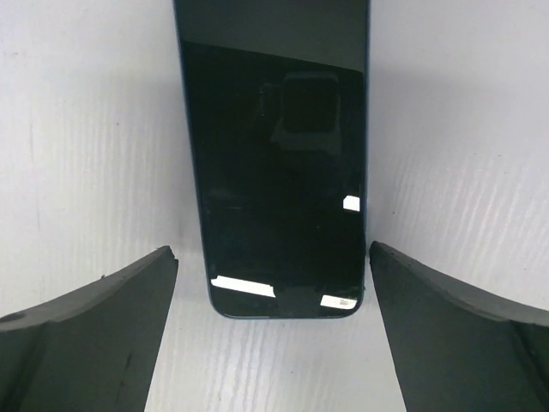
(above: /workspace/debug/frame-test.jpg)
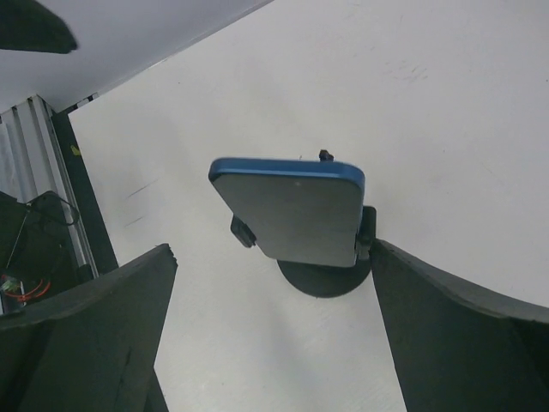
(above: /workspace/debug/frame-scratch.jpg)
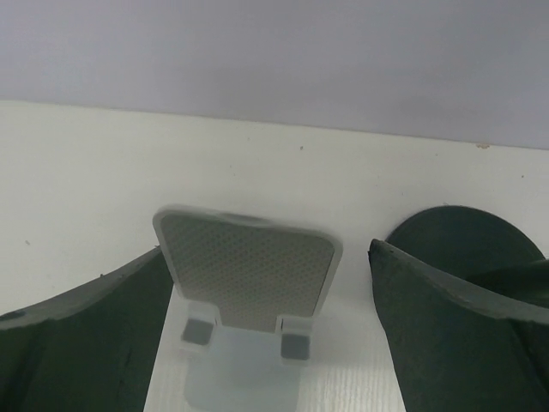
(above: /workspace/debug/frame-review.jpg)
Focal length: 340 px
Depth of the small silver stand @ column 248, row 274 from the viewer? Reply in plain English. I'd estimate 128 mm.
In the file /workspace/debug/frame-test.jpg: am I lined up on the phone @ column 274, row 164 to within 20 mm no
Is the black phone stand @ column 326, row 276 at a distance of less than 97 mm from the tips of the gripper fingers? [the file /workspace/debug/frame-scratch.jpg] no
